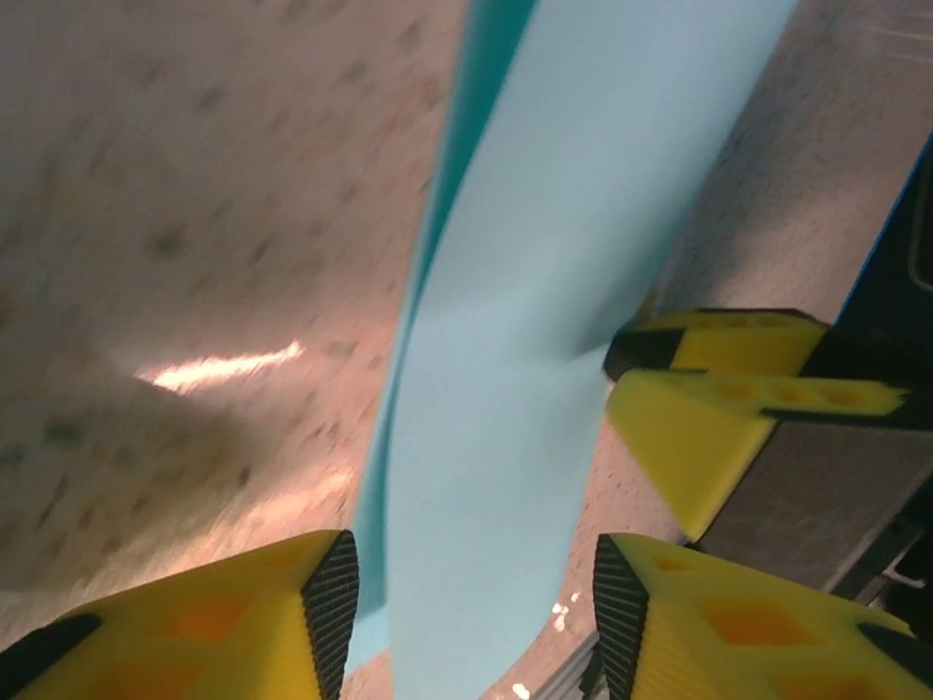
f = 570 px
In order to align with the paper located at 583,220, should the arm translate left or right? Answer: right
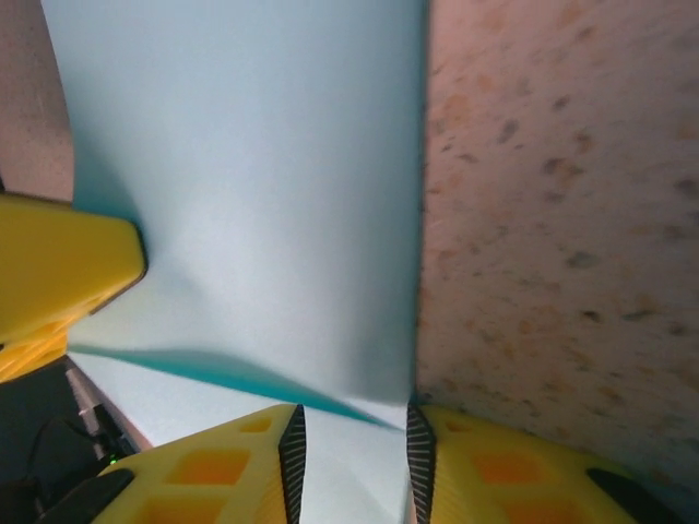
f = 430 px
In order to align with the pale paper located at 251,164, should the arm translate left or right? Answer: left
